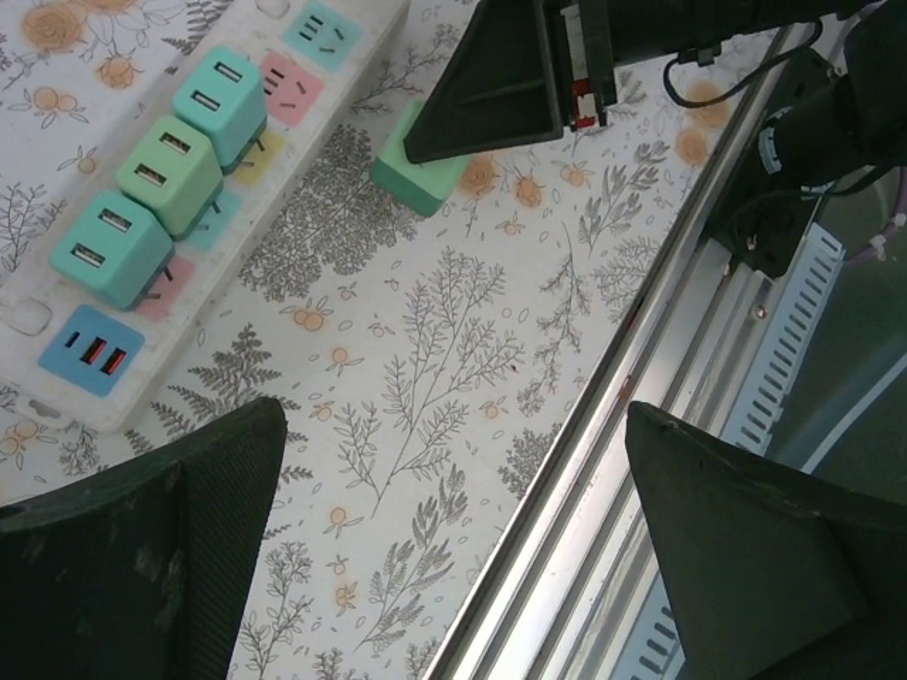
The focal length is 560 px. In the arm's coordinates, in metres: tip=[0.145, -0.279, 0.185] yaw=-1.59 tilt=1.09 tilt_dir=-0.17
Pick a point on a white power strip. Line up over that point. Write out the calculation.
White power strip: at (38, 301)
Where the gripper would land: (374, 434)
Offset right in the image ~ -0.162 m
Offset up in the image ~ 0.059 m
Image right, in the arm's axes = (cos(yaw), sin(yaw)) = (cos(-1.59), sin(-1.59)) = (-0.019, -1.000)
Image up, in the arm's axes = (-sin(yaw), cos(yaw)) = (1.000, -0.019)
Move = offset right * image right + offset up * image up = -0.162 * (-0.019, -1.000) + 0.059 * (1.000, -0.019) = (0.062, 0.161) m
Target = tip + move = (0.145, -0.279) + (0.062, 0.161) = (0.207, -0.118) m
Length of the move = sqrt(0.062**2 + 0.161**2) = 0.173 m
Lined up before moving (within 0.02 m)? 0.173 >= 0.02, so no
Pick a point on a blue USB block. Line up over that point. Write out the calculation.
Blue USB block: at (115, 248)
Where the gripper would land: (374, 434)
Offset right in the image ~ -0.117 m
Offset up in the image ~ 0.072 m
Image right, in the arm's axes = (cos(yaw), sin(yaw)) = (cos(-1.59), sin(-1.59)) = (-0.019, -1.000)
Image up, in the arm's axes = (-sin(yaw), cos(yaw)) = (1.000, -0.019)
Move = offset right * image right + offset up * image up = -0.117 * (-0.019, -1.000) + 0.072 * (1.000, -0.019) = (0.074, 0.116) m
Target = tip + move = (0.145, -0.279) + (0.074, 0.116) = (0.219, -0.163) m
Length of the move = sqrt(0.074**2 + 0.116**2) = 0.138 m
Lined up before moving (within 0.02 m)? 0.138 >= 0.02, so no
